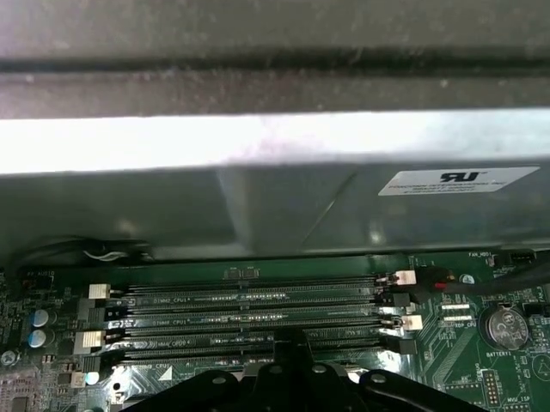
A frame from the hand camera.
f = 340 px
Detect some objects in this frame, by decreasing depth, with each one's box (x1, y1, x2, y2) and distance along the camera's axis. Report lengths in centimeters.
1. black cable: [438, 262, 550, 295]; 17.1 cm
2. black memory slot: [107, 281, 376, 307]; 16.6 cm
3. black memory slot: [109, 324, 379, 350]; 16.4 cm
4. black memory slot: [105, 303, 376, 330]; 16.2 cm
5. black memory slot: [125, 338, 380, 360]; 15.9 cm
6. black cable: [4, 236, 151, 299]; 15.8 cm
7. black memory slot: [115, 345, 385, 369]; 15.8 cm
8. silver capacitor: [31, 309, 58, 328]; 15.6 cm
9. silver capacitor: [28, 329, 55, 348]; 15.4 cm
10. green motherboard: [0, 251, 550, 412]; 14.6 cm

